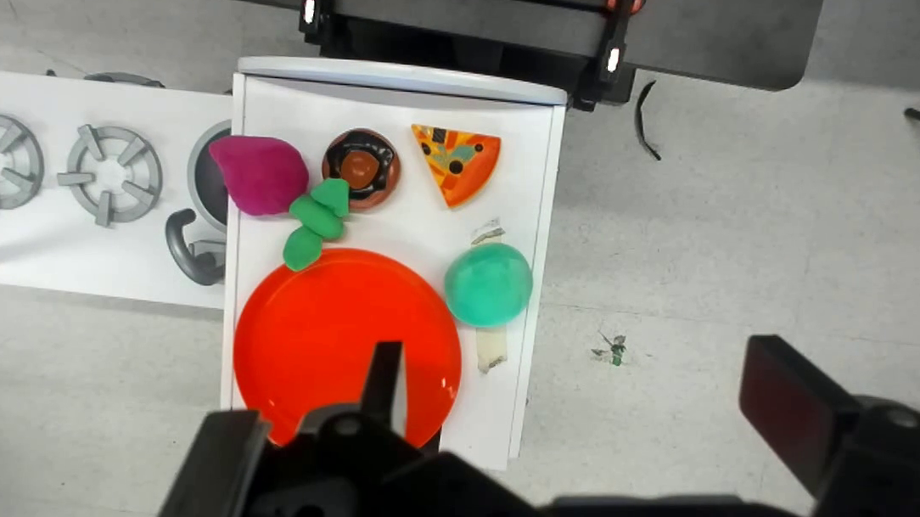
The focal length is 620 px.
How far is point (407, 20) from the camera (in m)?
0.571
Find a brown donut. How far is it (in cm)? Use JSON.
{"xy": [361, 160], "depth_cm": 46.7}
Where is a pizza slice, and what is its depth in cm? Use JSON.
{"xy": [459, 151], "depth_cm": 47.1}
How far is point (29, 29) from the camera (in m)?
1.312
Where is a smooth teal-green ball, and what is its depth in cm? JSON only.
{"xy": [489, 276], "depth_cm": 44.8}
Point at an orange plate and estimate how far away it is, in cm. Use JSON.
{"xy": [342, 306], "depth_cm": 51.0}
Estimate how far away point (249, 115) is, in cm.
48.7
